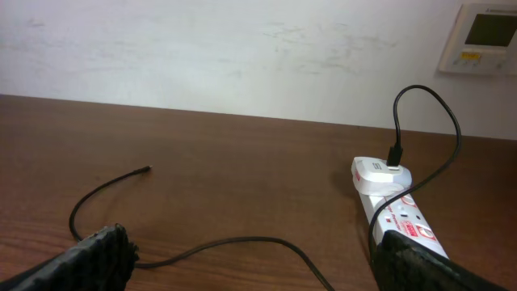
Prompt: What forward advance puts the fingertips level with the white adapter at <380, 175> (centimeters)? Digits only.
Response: 22.5

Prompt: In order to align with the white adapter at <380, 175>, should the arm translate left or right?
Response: right

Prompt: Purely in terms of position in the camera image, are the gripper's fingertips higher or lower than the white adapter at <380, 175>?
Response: lower

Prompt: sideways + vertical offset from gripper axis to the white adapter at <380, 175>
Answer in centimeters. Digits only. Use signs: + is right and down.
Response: 16.1, 10.8

